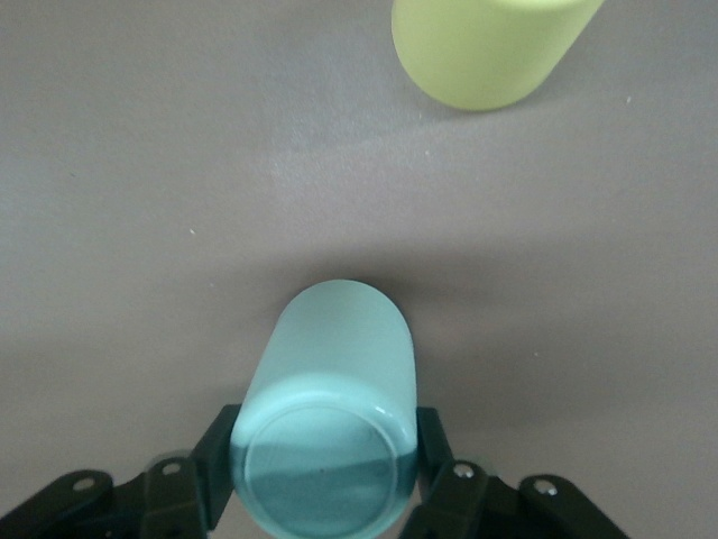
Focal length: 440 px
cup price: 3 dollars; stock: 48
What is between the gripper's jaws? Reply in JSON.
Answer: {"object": "light blue cup", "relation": "between", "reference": "gripper jaws"}
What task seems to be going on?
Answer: A gripper seems to be picking up or moving a cup.
How much extra distance from the camera does the point at (x=344, y=206) have compared with the sage green cup seen at (x=328, y=431)? I need it in centimeters. Number only.
Answer: 7.5
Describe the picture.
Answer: A black gripper has its jaws around a light blue cup above a plain grey surface, with a yellow-green cup partly in view at the top.
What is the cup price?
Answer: The cup price is 3 dollars.
depth of the point at (x=134, y=281)
I need it in centimeters. Number only.
Answer: 20.9
distance the point at (x=344, y=206) and the sage green cup seen at (x=328, y=431)
I need it in centimeters. Number only.
Answer: 10.6
